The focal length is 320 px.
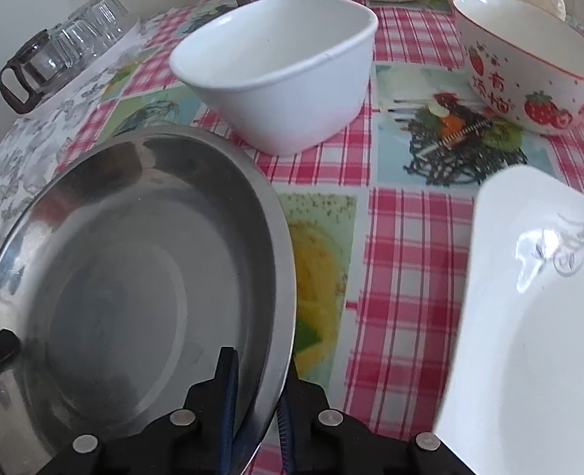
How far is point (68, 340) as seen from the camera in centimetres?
15.1

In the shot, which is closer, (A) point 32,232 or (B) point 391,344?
(B) point 391,344

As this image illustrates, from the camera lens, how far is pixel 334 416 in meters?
0.075

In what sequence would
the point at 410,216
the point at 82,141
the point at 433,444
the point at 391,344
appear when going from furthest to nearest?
1. the point at 82,141
2. the point at 410,216
3. the point at 391,344
4. the point at 433,444

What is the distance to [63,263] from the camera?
180 millimetres

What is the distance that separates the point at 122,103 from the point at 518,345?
0.362 meters

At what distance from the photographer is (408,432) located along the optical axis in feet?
0.333

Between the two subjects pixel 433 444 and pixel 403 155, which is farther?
pixel 403 155

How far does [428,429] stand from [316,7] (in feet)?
0.766

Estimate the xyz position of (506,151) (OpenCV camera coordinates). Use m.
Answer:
(0.128, -0.054, 0.154)

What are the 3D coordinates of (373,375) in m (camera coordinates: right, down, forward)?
(0.034, 0.054, 0.116)

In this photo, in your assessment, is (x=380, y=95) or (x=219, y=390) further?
(x=380, y=95)

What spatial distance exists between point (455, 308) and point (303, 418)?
0.083 m

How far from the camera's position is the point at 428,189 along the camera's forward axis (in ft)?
0.497

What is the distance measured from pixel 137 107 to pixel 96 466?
0.960 feet

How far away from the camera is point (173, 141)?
0.162 metres

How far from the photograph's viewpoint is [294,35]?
191 mm

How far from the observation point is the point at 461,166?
0.155 m

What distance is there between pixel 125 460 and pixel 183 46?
209mm

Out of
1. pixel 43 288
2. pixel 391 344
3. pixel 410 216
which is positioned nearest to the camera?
pixel 391 344

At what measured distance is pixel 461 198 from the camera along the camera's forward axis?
0.145 meters

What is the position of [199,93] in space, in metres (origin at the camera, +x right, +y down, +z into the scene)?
(-0.043, -0.072, 0.142)
